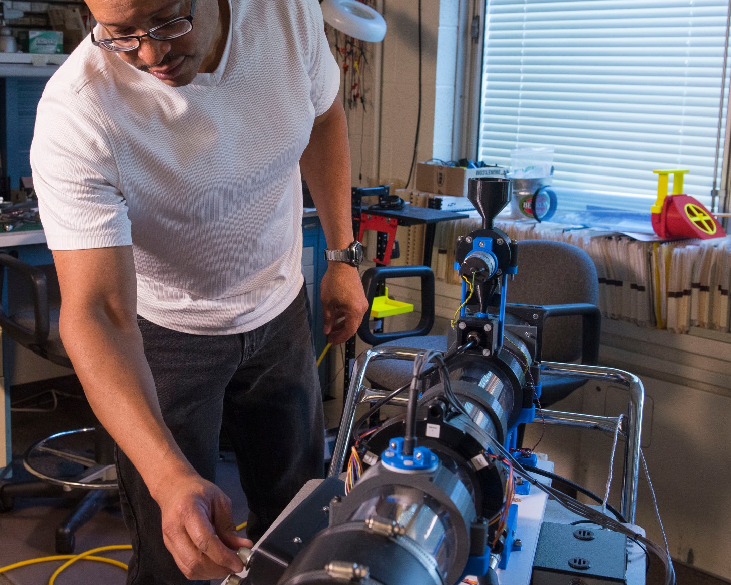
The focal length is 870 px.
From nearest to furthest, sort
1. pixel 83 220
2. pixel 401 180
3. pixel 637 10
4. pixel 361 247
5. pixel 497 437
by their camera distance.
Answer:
1. pixel 497 437
2. pixel 83 220
3. pixel 361 247
4. pixel 637 10
5. pixel 401 180

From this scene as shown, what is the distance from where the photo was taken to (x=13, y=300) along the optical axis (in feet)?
10.6

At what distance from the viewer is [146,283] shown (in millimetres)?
1475

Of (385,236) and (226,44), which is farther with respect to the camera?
(385,236)

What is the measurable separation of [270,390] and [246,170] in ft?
1.37

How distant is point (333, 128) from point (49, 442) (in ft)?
6.73

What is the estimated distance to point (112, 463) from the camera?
274 centimetres

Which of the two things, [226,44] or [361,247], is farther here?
[361,247]

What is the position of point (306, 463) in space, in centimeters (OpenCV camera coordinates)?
(-11, 32, 165)

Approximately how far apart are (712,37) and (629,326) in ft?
3.02

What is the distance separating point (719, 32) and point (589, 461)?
4.54ft

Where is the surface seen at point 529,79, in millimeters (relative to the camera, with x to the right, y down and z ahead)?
(604, -782, 3171)

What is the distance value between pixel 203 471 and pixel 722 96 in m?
1.98

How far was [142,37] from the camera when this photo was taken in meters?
1.14

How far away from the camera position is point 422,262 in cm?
303

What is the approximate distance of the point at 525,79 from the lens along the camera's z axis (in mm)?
3184

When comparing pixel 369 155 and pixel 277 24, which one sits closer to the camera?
pixel 277 24

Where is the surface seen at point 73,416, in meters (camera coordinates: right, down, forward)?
(-1.17, 0.50, 3.50)

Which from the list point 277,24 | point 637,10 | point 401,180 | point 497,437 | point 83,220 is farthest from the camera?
point 401,180

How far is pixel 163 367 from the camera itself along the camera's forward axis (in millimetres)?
1464

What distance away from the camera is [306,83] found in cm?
151

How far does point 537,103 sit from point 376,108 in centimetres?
64

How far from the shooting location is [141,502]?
145 cm
